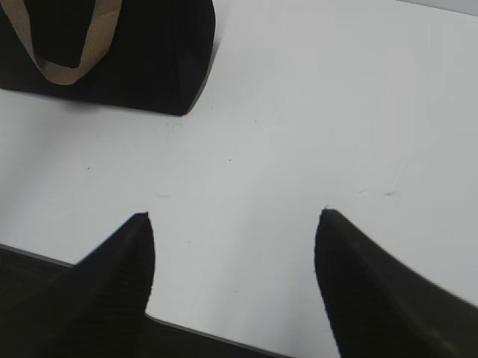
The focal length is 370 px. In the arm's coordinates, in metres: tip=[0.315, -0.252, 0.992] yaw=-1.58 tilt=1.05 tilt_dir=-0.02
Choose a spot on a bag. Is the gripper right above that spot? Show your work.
Bag: pixel (142, 51)
Spot straight below the gripper: (225, 354)
Gap right in the picture: about -0.088 m
Gap up in the picture: about 0.269 m
Picture right, in the arm's axes = (cos(yaw), sin(yaw)) = (cos(-1.58), sin(-1.58)) = (-0.009, -1.000)
Picture up, in the arm's axes = (-sin(yaw), cos(yaw)) = (1.000, -0.009)
Move = gap right * picture right + gap up * picture up = -0.088 * (-0.009, -1.000) + 0.269 * (1.000, -0.009) = (0.270, 0.086) m
Goal = tip + move = (0.315, -0.252) + (0.270, 0.086) = (0.585, -0.166) m
Length of the move = sqrt(0.270^2 + 0.086^2) = 0.283 m
Lined up (within 0.02 m)? 0.283 >= 0.02, so no
